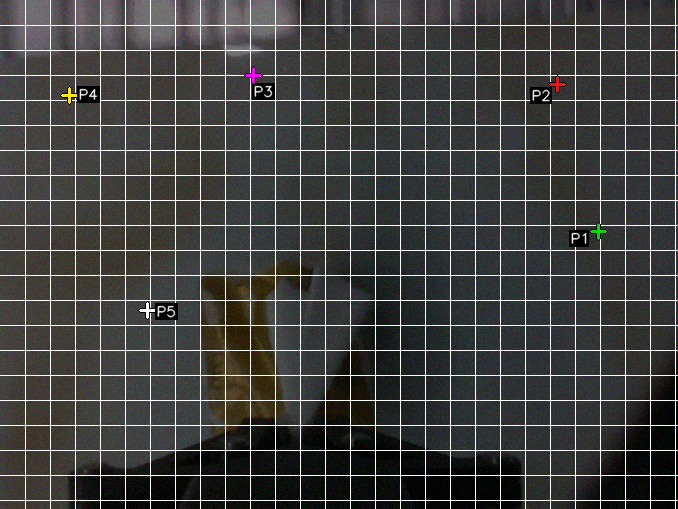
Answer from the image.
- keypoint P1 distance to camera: 0.444 meters
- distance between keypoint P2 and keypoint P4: 0.326 meters
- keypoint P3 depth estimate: 0.423 meters
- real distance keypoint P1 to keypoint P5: 0.308 meters
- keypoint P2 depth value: 0.442 meters
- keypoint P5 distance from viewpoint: 0.418 meters
